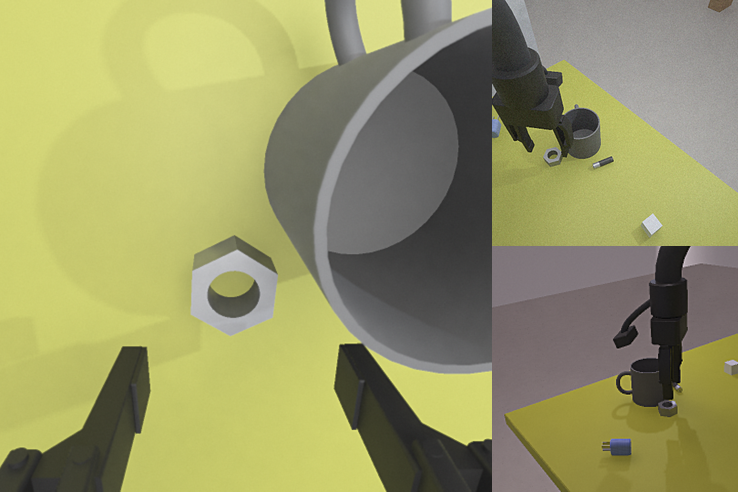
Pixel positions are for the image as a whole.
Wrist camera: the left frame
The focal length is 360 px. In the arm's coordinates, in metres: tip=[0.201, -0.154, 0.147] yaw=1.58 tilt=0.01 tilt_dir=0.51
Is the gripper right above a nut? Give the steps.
Nut: pixel (242, 305)
Where the gripper would land: (234, 295)
Gap right in the picture ≈ 0.003 m
Gap up in the picture ≈ 0.000 m
Picture right, in the arm's axes = (cos(yaw), sin(yaw)) = (cos(1.58), sin(1.58)) = (-0.009, 1.000)
Picture up, in the arm's axes = (-sin(yaw), cos(yaw)) = (-1.000, -0.009)
Move = gap right × picture right + gap up × picture up = 0.003 × (-0.009, 1.000) + 0.000 × (-1.000, -0.009) = (0.000, 0.003) m
New position = tip + move = (0.201, -0.154) + (0.000, 0.003) = (0.201, -0.151) m
Distance to move = √(0.000² + 0.003²) = 0.003 m
Lined up (within 0.02 m)? 0.003 < 0.02, so yes
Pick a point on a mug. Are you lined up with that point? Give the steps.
Mug: pixel (427, 184)
Where the gripper would land: (234, 295)
Gap right in the picture ≈ 0.089 m
Gap up in the picture ≈ 0.058 m
Picture right, in the arm's axes = (cos(yaw), sin(yaw)) = (cos(1.58), sin(1.58)) = (-0.009, 1.000)
Picture up, in the arm's axes = (-sin(yaw), cos(yaw)) = (-1.000, -0.009)
Move = gap right × picture right + gap up × picture up = 0.089 × (-0.009, 1.000) + 0.058 × (-1.000, -0.009) = (-0.059, 0.088) m
New position = tip + move = (0.201, -0.154) + (-0.059, 0.088) = (0.142, -0.066) m
Distance to move = √((-0.059)² + 0.088²) = 0.106 m
Lined up (within 0.02 m)? 0.106 ≥ 0.02, so no
